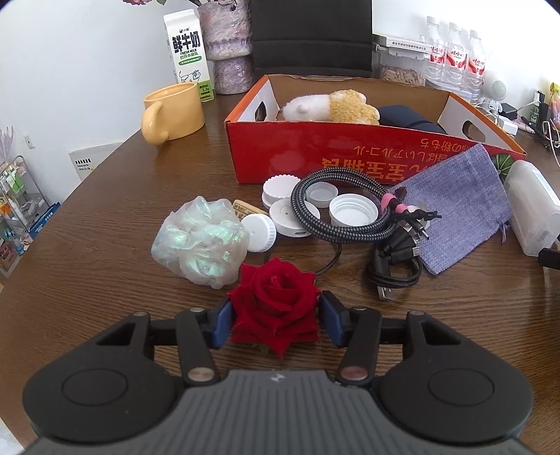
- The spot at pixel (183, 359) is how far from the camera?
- 6 cm or so.
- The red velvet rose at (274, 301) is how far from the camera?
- 13 cm or so.
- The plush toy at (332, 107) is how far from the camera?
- 32 cm or so.
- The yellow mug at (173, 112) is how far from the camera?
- 35 cm or so.
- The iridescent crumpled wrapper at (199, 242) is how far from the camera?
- 15 cm or so.
